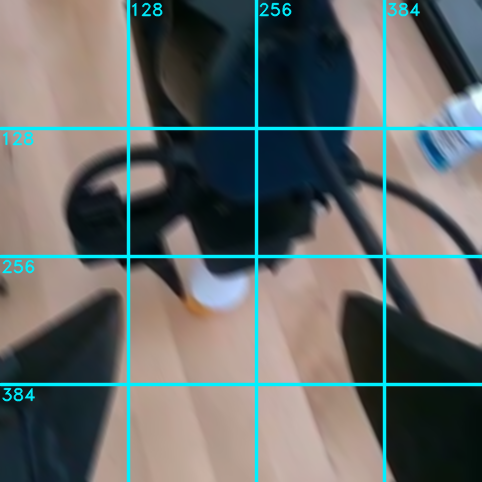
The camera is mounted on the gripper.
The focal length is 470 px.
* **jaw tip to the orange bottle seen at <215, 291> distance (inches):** 9
